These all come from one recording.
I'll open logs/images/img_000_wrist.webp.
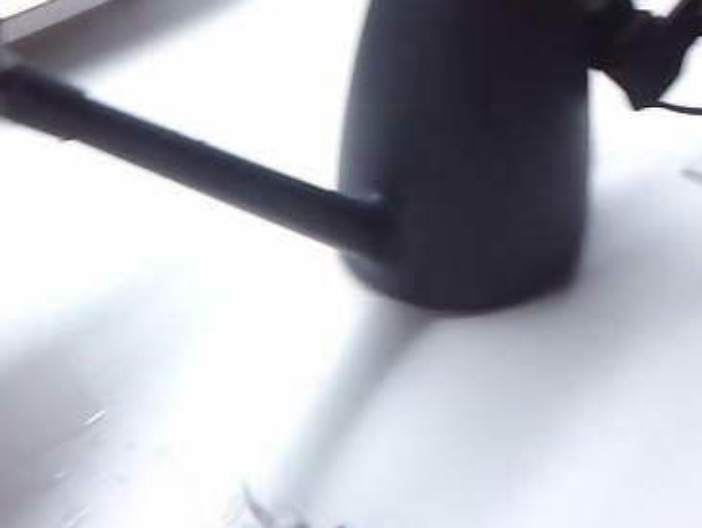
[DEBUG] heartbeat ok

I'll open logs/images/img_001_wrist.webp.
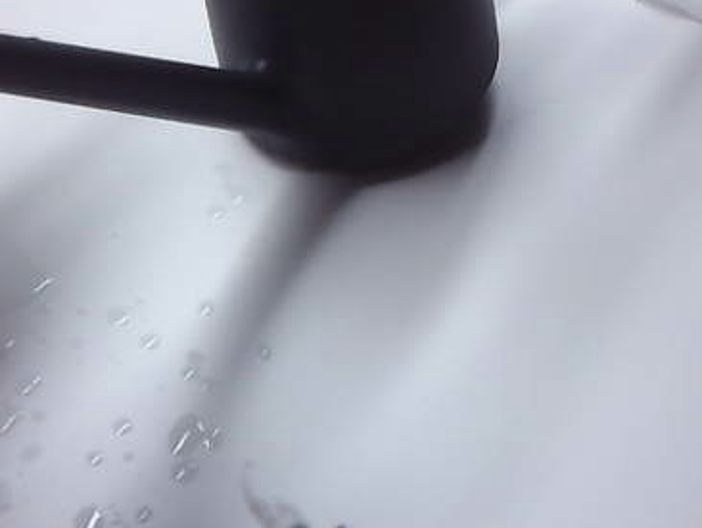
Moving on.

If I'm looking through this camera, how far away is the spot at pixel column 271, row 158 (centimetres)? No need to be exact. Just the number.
43

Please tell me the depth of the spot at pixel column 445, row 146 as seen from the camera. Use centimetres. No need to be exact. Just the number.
42

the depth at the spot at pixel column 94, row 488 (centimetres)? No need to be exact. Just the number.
33

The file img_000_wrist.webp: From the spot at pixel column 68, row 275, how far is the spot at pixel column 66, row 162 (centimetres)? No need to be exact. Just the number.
10

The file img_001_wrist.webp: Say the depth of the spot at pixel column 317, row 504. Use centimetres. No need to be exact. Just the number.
32

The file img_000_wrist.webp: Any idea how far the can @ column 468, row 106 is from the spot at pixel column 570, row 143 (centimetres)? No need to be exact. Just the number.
6

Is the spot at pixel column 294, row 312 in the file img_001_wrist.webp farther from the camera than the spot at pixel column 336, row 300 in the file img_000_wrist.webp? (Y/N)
N

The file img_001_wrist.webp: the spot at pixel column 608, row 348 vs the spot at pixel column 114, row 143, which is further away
spot at pixel column 114, row 143

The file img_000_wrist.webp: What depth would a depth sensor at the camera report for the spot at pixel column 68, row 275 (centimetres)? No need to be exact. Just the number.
47

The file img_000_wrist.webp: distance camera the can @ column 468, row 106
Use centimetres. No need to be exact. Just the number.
38

